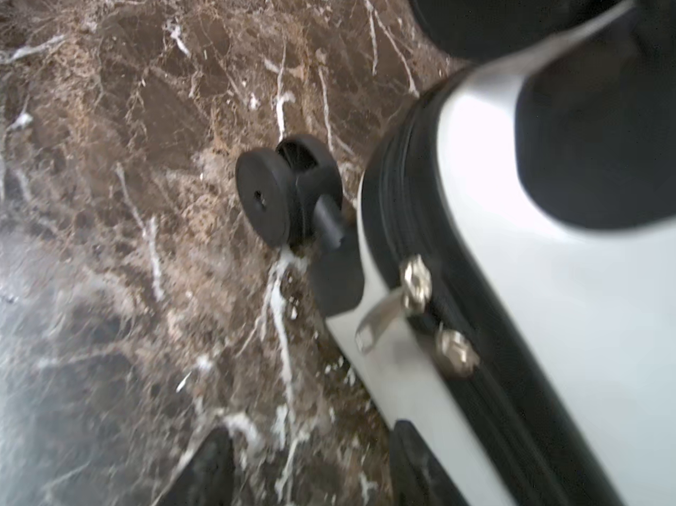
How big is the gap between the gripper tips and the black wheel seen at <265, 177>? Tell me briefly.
Around 14.1 cm, I'd say.
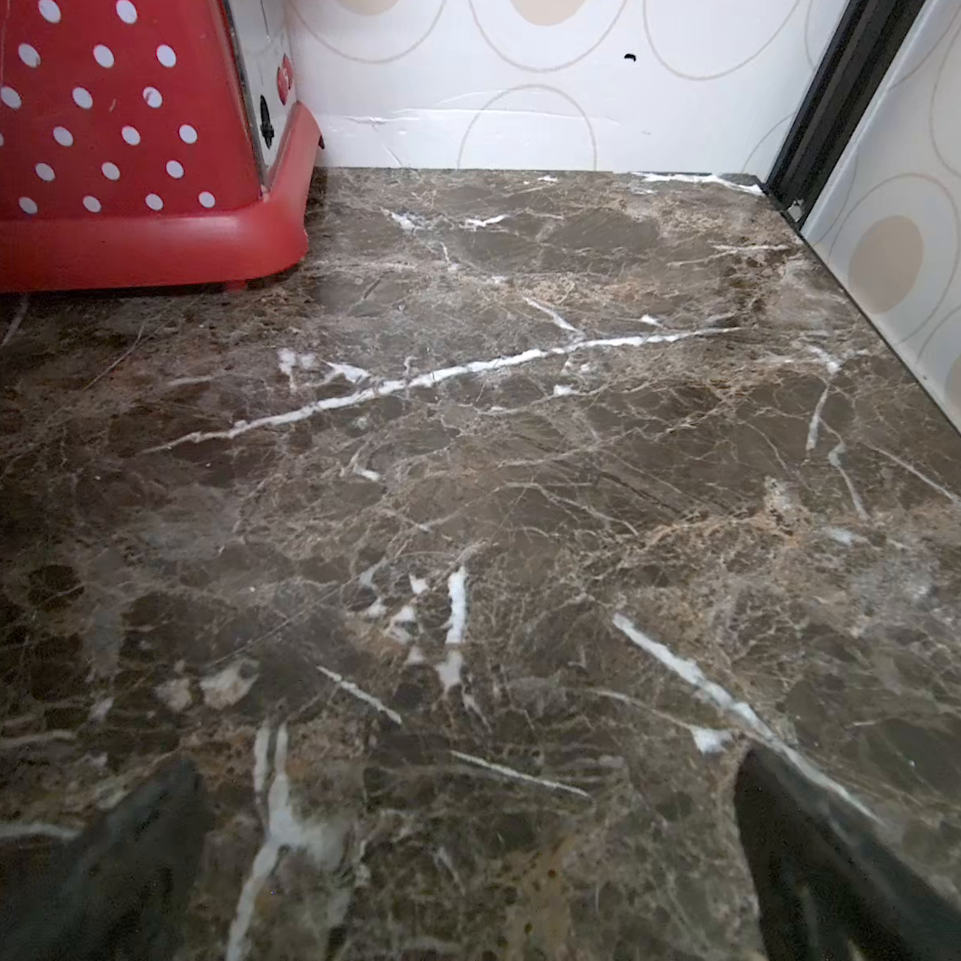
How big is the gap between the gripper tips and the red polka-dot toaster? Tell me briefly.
Around 25.3 cm, I'd say.
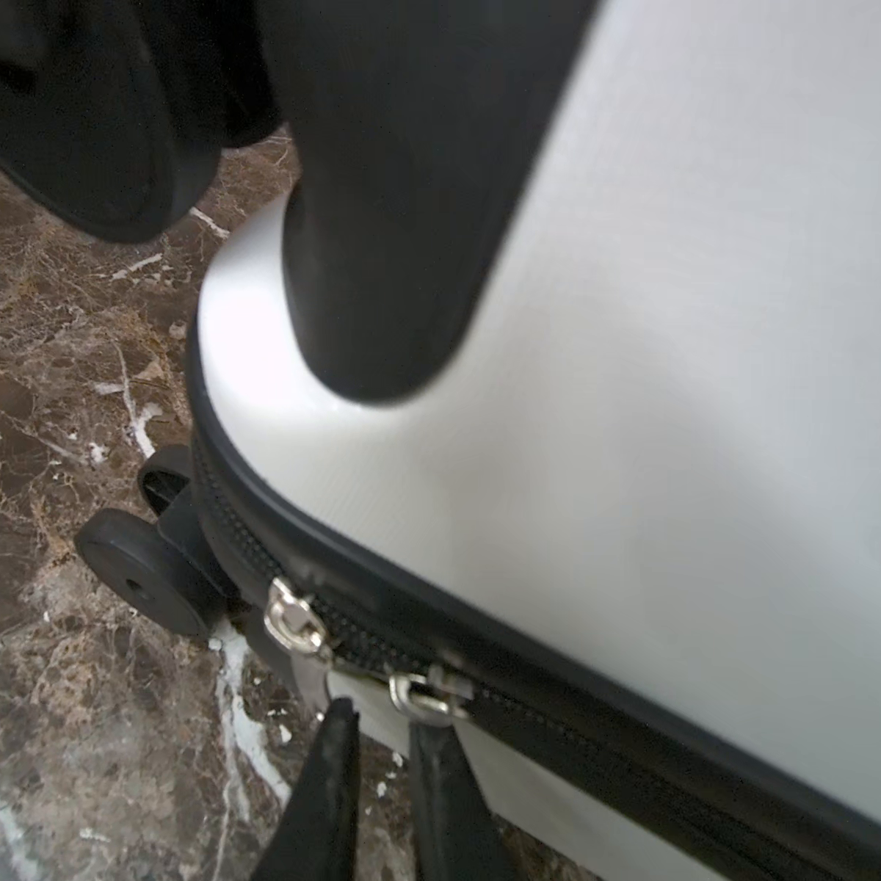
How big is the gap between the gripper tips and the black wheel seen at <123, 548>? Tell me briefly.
Around 11.7 cm, I'd say.
